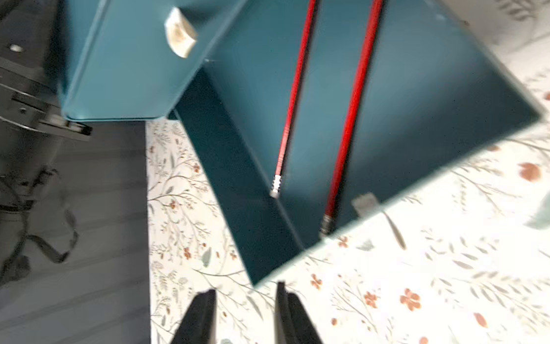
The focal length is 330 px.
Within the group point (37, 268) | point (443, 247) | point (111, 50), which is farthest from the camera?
point (37, 268)

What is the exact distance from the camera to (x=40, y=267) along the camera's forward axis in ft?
1.71

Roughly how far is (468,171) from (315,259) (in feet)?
0.55

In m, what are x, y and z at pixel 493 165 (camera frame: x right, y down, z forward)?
(0.152, -0.007, 0.248)

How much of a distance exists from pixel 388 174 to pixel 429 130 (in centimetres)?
3.6

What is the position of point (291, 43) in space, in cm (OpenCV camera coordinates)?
(1.2, -9.5, 25.1)

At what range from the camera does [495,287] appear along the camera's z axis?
0.26 m

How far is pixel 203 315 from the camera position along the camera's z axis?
8.7 centimetres

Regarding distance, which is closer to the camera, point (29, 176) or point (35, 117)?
point (35, 117)

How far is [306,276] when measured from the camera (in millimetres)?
372

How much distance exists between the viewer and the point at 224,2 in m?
0.18

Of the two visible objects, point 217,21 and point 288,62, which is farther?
point 288,62

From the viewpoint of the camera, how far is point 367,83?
0.22 metres

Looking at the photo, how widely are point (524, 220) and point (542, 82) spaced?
0.09m

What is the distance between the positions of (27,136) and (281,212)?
0.658 feet

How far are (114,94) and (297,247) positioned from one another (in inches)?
6.88

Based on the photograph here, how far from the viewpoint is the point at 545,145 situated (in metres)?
0.23

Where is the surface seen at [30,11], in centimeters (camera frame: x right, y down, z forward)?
(-17.0, -10.4, 20.5)

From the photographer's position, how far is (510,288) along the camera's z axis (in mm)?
252

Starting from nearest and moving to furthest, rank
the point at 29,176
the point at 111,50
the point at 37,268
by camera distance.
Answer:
1. the point at 111,50
2. the point at 29,176
3. the point at 37,268

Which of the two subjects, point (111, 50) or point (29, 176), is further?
point (29, 176)

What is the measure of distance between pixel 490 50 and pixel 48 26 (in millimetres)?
300

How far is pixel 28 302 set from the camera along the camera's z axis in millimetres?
515
